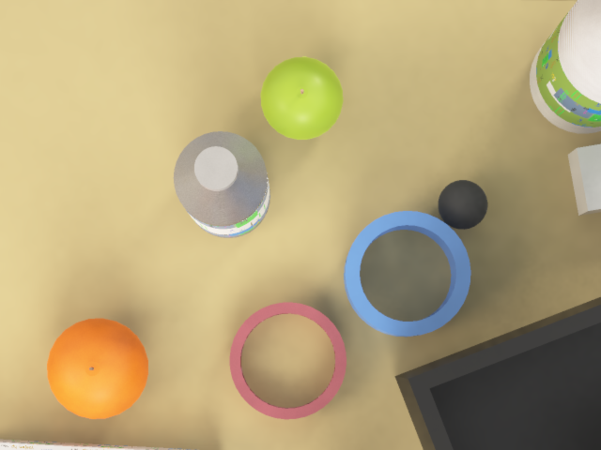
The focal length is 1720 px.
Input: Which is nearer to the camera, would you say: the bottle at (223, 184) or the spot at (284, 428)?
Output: The bottle at (223, 184)
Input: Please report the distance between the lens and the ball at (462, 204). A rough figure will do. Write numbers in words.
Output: One hundred thirty-six centimetres
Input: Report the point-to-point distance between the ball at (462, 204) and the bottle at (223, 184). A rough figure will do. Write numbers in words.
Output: Twenty-five centimetres
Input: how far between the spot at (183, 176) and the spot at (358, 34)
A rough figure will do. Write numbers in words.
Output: Twenty-five centimetres
